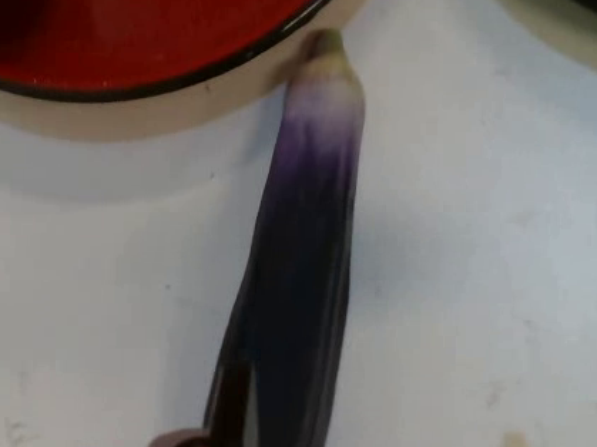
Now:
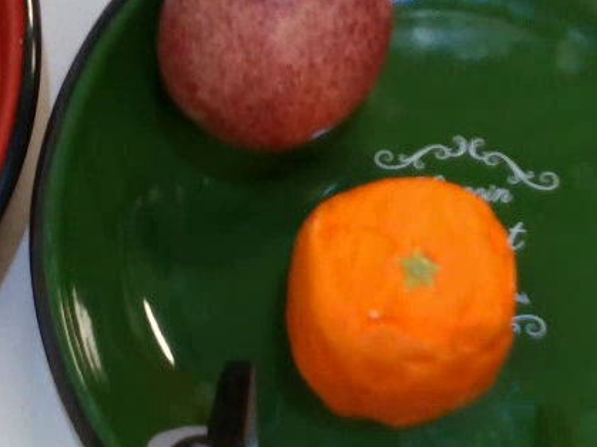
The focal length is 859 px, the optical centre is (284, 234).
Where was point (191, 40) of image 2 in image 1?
out of view
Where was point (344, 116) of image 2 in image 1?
out of view
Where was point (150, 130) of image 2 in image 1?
out of view
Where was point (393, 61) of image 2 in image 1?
out of view
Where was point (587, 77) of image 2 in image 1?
out of view
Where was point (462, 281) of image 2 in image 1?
out of view
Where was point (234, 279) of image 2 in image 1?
out of view
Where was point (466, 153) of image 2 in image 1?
out of view
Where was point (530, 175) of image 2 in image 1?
out of view
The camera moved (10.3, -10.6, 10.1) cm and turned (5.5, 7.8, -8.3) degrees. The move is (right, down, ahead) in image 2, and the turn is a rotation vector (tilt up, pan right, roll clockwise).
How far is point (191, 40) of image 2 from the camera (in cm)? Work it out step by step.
In image 1: out of view, so can't triangulate
Estimated depth ≈ 21.9 cm
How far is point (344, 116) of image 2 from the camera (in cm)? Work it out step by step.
In image 1: out of view, so can't triangulate
Estimated depth ≈ 23.7 cm
